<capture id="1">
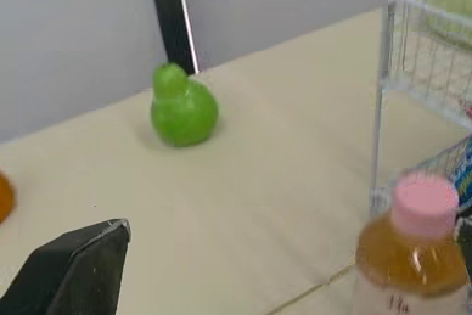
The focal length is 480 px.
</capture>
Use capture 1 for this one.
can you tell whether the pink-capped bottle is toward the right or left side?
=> right
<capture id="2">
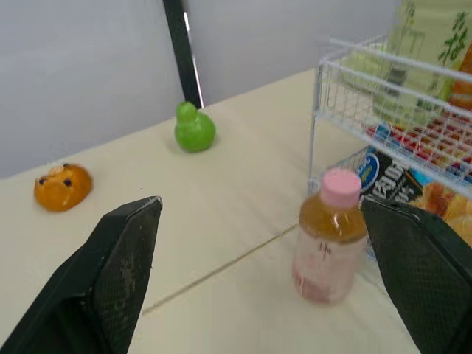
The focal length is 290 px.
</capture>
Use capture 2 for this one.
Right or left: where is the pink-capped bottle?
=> right
